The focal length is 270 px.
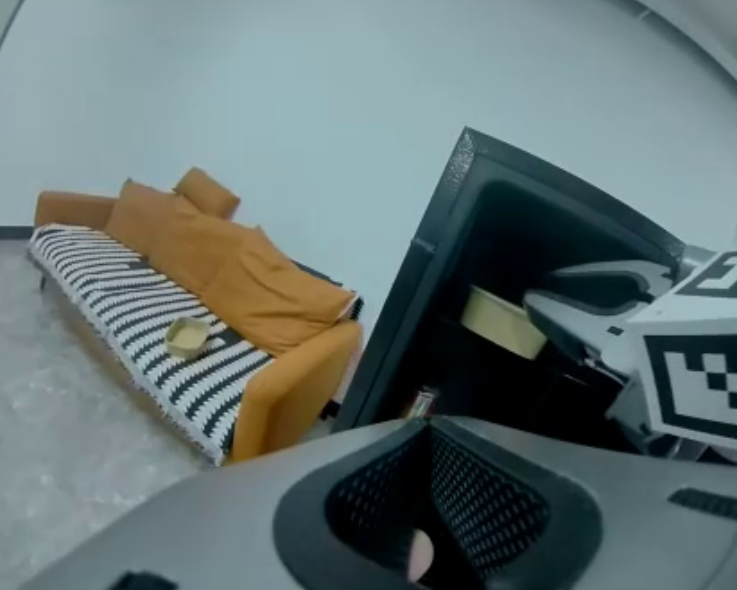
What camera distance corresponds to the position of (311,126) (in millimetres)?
1142

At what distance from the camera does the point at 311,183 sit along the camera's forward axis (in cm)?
117.7

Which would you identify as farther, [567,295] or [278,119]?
[278,119]

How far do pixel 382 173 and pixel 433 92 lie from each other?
43.5 cm

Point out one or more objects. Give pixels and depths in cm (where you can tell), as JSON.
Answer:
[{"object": "shallow tan plastic container", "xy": [502, 323], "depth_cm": 26.7}, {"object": "striped cover", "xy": [138, 303]}, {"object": "open black mini fridge", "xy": [420, 303], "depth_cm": 22.7}]

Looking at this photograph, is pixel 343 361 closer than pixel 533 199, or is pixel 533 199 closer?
pixel 533 199

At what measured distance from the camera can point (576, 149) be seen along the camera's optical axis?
879 mm

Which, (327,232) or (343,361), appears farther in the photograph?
(327,232)

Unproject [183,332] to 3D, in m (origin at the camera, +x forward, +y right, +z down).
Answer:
(0.825, -0.607, 0.121)

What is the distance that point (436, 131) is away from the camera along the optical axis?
1019 millimetres

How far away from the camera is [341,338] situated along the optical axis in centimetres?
98.3

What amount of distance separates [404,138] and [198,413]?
1.210 m

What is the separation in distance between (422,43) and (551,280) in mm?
1386

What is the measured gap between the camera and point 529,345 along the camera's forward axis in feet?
0.860

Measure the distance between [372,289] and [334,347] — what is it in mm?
357

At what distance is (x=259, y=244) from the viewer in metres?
1.091

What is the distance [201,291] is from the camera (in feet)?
3.559

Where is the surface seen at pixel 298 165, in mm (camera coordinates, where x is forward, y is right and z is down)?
(1180, -333, -587)
